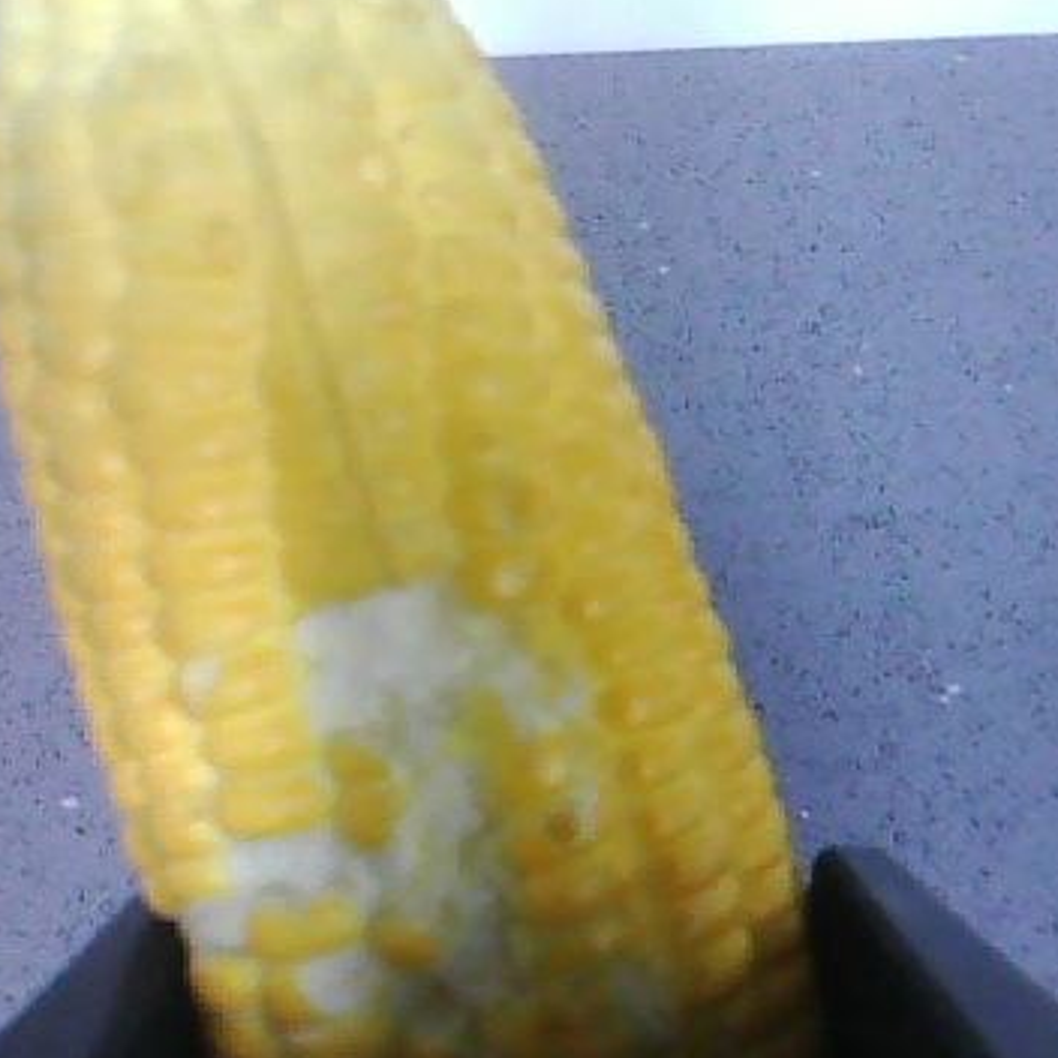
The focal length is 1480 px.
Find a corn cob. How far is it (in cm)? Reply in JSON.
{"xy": [371, 527], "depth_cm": 9.3}
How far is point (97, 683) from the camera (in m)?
0.099
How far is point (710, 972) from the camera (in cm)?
10.2
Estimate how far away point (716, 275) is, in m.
0.518
